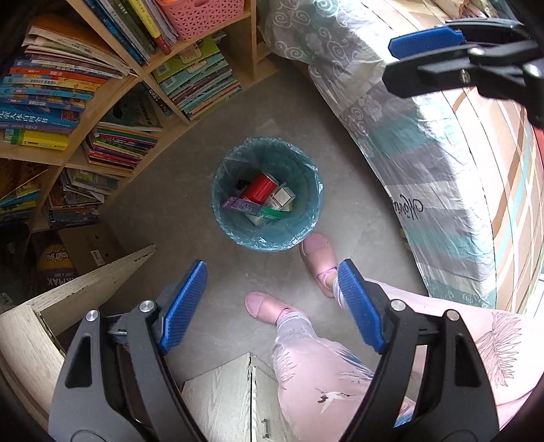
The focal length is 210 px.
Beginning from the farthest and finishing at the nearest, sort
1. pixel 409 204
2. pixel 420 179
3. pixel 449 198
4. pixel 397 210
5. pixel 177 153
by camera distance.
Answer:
pixel 177 153 → pixel 397 210 → pixel 409 204 → pixel 420 179 → pixel 449 198

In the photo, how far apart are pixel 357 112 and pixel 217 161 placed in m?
0.483

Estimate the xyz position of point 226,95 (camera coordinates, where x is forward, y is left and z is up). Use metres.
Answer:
(0.652, 0.166, 0.417)

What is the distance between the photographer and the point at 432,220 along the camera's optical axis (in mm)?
453

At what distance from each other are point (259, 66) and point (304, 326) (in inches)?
34.73

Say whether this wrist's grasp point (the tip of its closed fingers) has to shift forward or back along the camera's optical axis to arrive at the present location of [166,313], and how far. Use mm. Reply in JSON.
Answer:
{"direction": "back", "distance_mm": 60}

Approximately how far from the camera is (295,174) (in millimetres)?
550

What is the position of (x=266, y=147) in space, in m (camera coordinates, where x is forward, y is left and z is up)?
(0.462, 0.015, 0.147)

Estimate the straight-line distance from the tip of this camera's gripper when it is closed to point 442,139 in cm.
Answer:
41.7

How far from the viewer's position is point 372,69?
0.324 meters

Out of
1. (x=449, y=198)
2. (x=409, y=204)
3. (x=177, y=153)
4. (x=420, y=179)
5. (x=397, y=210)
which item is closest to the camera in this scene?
(x=449, y=198)

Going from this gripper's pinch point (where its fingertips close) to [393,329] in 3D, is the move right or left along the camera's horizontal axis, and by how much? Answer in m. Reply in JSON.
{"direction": "right", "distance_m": 0.046}

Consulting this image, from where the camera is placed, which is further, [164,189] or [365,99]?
[164,189]

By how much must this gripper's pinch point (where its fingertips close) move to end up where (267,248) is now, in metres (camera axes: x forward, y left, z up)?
(0.318, 0.013, -0.043)

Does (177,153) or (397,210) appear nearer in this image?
(397,210)

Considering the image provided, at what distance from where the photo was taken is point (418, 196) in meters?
0.465

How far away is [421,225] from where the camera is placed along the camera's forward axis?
515 mm

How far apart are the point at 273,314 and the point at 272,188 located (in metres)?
0.437

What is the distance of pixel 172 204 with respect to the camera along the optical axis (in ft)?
2.284

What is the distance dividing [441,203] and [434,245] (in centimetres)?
18.4

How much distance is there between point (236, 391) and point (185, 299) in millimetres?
743

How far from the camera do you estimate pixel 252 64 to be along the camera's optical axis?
56.0 centimetres

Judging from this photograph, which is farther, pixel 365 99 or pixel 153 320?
pixel 365 99

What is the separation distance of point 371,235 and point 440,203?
0.371 m

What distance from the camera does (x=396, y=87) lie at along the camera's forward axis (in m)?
0.070

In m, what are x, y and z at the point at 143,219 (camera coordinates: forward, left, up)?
(0.687, 0.492, -0.027)

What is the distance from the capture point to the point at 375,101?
39.1 centimetres
